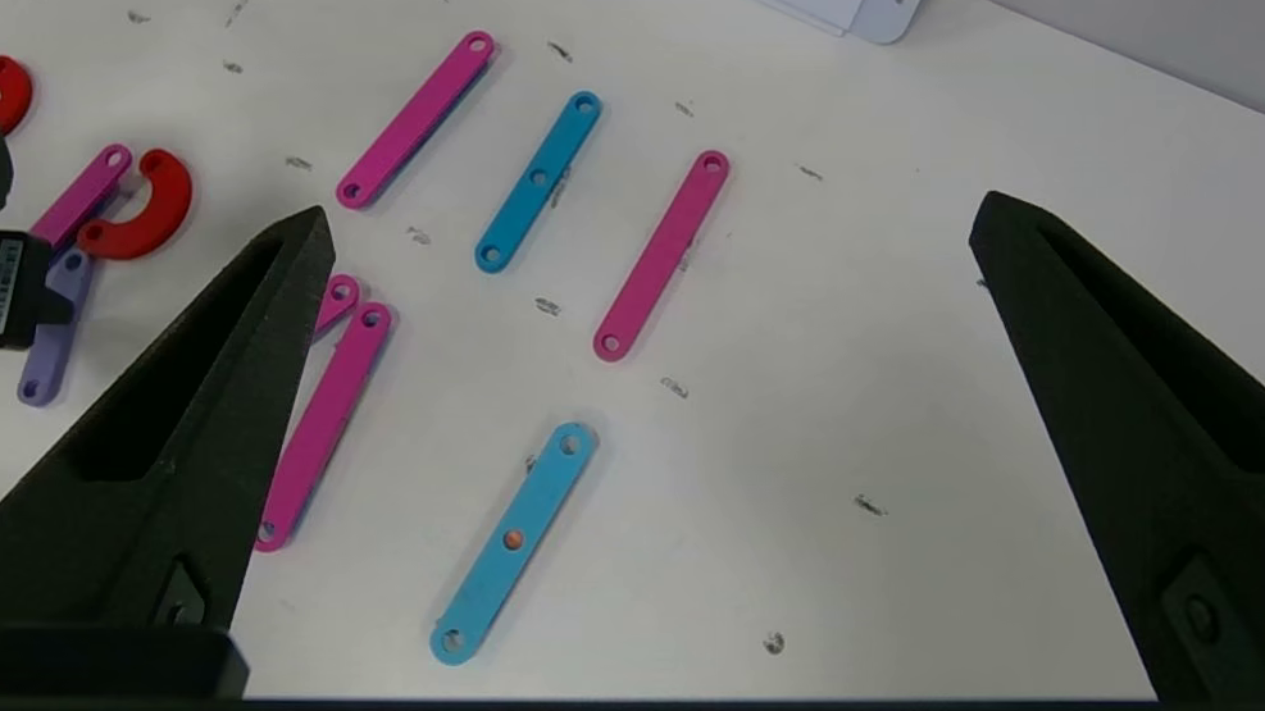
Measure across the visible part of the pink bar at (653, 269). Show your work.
Physical size ≈ 13.1 cm
Edges: (602, 359), (721, 153)
Size in pixels = sqrt((721 - 602)^2 + (359 - 153)^2) = 238 px
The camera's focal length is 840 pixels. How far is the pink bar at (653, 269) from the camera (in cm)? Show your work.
Distance = focal length * physical size / size in pixels = 840 * 13.1 / 238 = 46.2 cm
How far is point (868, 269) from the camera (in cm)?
42.6
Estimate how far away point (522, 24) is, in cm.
50.1
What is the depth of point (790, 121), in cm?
46.2
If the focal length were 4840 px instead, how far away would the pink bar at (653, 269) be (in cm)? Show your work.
Distance = focal length * physical size / size in pixels = 4840 * 13.1 / 238 = 266.4 cm
